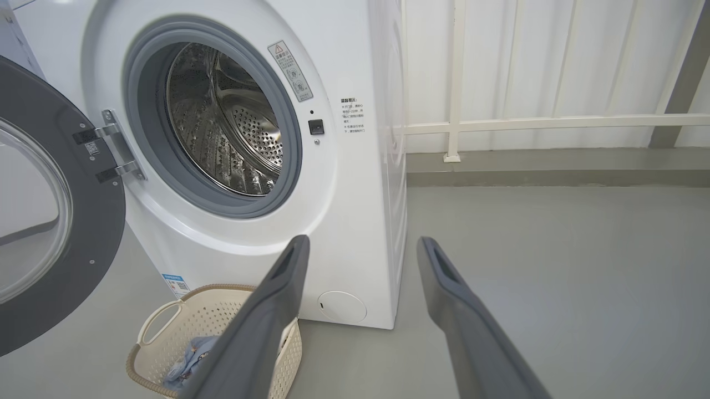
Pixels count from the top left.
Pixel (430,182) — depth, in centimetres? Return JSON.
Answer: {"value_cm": 112.7}
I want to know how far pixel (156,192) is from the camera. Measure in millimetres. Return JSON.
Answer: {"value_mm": 547}
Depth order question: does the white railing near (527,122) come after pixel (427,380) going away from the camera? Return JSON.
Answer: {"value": true}
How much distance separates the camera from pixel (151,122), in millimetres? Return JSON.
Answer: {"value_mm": 486}
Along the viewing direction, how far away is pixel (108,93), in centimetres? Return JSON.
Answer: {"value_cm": 45.0}
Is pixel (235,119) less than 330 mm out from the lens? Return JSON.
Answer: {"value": false}
